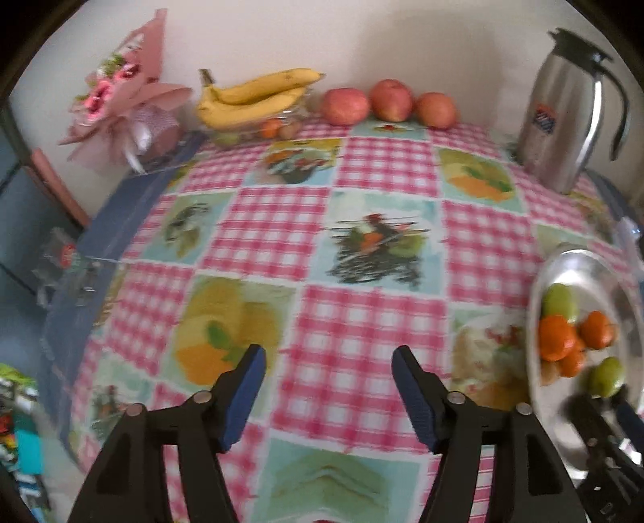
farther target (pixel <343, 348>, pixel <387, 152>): Pixel <387, 152>
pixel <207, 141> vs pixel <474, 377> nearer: Pixel <474, 377>
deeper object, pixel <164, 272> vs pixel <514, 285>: Pixel <164, 272>
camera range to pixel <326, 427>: 15.4 cm
